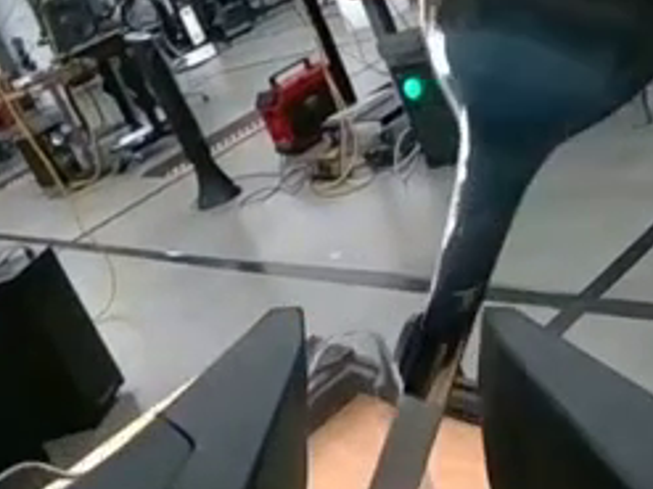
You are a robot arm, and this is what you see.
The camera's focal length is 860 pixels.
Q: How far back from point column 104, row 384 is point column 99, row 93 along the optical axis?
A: 8.3 feet
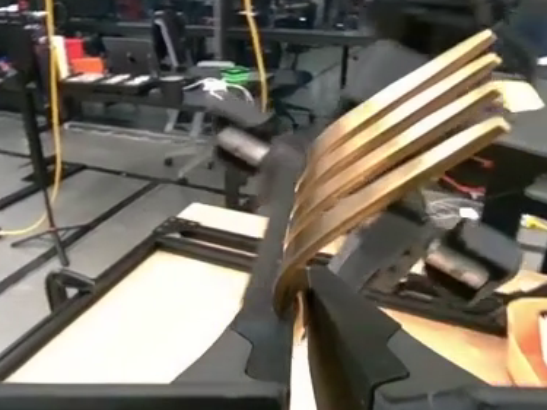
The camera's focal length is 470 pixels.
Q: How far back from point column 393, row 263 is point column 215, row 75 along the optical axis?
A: 7.0 feet
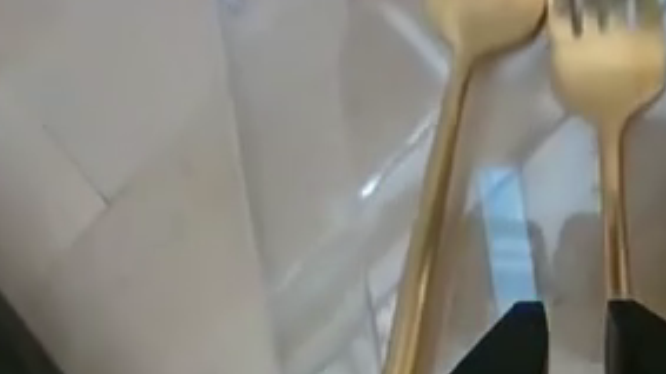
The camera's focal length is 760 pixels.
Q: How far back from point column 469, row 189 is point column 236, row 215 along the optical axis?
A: 0.1 feet
